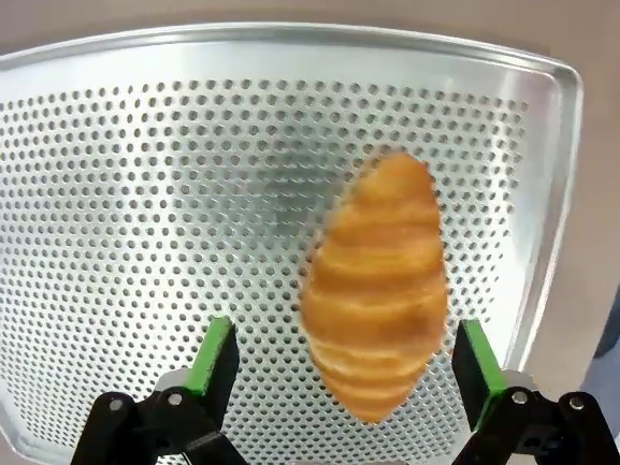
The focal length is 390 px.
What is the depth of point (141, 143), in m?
0.164
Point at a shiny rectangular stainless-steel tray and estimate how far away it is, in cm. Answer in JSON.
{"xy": [177, 160], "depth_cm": 16.9}
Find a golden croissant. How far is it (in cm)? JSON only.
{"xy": [373, 298], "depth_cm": 15.5}
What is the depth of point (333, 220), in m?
0.187
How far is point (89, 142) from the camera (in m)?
0.160
